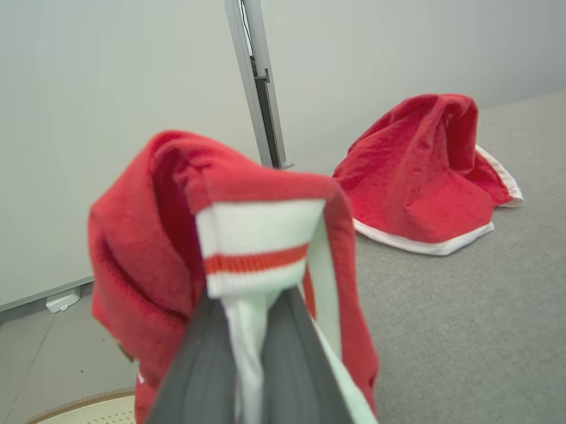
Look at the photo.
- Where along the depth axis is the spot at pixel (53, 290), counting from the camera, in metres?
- Around 0.810 m.
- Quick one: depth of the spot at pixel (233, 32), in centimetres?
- Its depth is about 65.0 cm.
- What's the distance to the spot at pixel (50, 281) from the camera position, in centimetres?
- Somewhere near 79.1 cm.
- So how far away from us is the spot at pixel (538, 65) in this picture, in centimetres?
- It's 96.4 cm away.
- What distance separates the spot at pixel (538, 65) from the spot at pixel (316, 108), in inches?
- Looks like 30.6 in.
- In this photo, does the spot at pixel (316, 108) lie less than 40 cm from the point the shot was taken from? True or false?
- False
